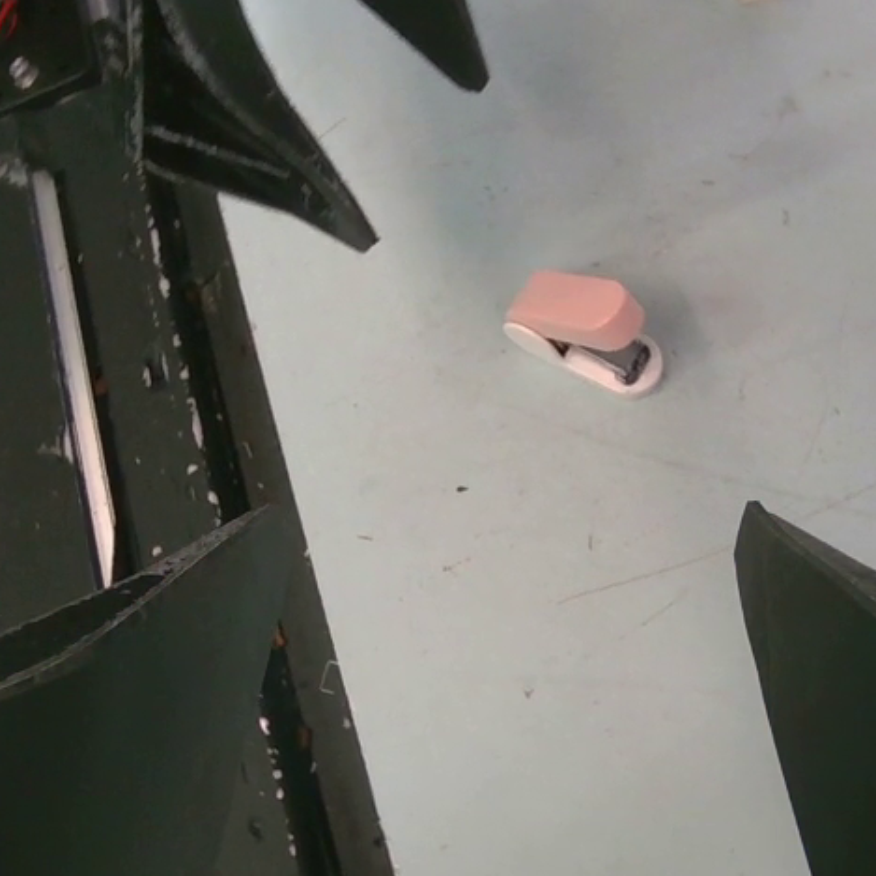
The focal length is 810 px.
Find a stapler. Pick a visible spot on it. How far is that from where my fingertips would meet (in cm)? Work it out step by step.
Where the fingertips would meet: at (507, 529), depth ≈ 14.9 cm
Stapler: at (572, 320), depth ≈ 29.8 cm
Ahead = object depth - fingertip depth = 29.8 - 14.9 = 14.9 cm
Right of the fingertips ≈ 2.2 cm
Down from the fingertips ≈ -6.0 cm
Total distance = √(ahead² + right² + down²) = √(14.9² + 2.2² + (-6.0)²) = 16.2 cm
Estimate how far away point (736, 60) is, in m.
0.372
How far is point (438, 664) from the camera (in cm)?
32.3
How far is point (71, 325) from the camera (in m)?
0.388
